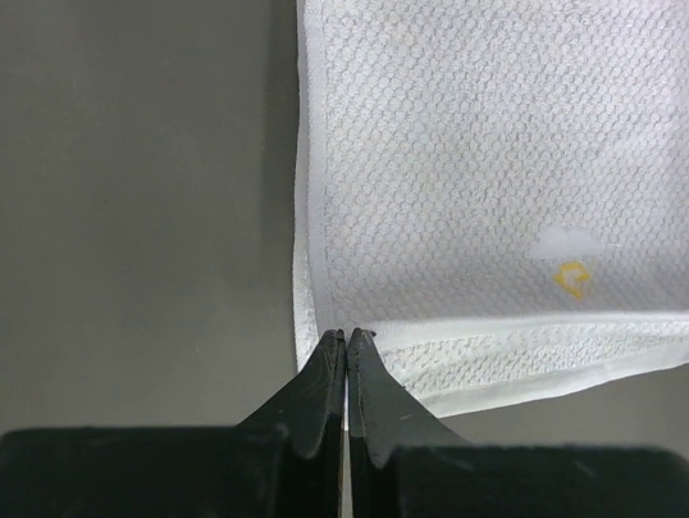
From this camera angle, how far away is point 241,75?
0.181m

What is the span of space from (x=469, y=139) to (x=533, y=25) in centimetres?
5.2

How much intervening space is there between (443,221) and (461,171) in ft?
0.073

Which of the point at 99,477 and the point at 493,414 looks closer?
the point at 99,477

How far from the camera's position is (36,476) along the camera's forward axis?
3.2 centimetres

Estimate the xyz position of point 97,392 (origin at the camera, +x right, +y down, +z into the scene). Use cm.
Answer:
(-9.7, 5.3, 19.3)

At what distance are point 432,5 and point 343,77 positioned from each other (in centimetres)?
4.4

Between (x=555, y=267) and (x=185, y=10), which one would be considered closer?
(x=185, y=10)

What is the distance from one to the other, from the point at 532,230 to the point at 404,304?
0.070 m

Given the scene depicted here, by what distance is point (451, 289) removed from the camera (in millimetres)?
219

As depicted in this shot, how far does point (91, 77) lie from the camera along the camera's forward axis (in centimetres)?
16.8

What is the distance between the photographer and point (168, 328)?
195 millimetres

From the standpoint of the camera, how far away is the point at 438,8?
7.62 inches

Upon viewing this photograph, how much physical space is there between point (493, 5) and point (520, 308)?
12.7 centimetres

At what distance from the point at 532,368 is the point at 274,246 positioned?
0.476ft

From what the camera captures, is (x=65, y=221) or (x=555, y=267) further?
(x=555, y=267)

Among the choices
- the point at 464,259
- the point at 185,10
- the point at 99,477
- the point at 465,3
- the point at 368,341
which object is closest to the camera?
the point at 99,477

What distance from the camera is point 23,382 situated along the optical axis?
0.606ft

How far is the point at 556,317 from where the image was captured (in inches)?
8.98

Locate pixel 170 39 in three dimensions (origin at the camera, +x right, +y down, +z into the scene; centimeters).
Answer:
(-5.9, -7.5, 17.2)

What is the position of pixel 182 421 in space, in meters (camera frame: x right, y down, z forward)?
(-0.068, 0.068, 0.206)

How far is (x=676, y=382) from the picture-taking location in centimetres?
28.6

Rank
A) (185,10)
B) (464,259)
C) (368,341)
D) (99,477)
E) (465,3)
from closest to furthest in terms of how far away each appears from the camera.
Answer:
(99,477) < (368,341) < (185,10) < (465,3) < (464,259)
